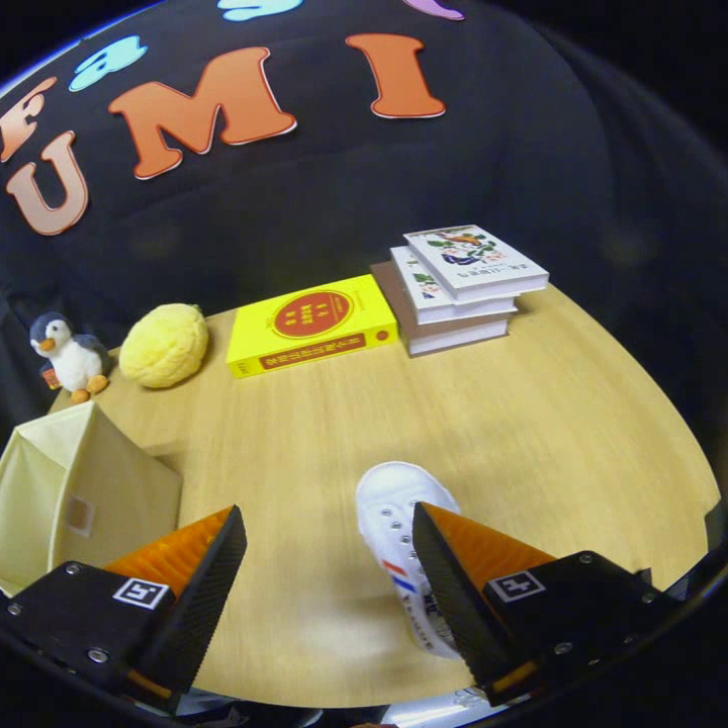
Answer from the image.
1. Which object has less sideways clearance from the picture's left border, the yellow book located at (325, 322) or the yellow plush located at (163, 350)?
the yellow plush
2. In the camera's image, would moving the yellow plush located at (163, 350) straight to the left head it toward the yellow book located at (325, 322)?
no
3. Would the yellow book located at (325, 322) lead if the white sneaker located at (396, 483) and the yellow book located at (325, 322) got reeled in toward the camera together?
no
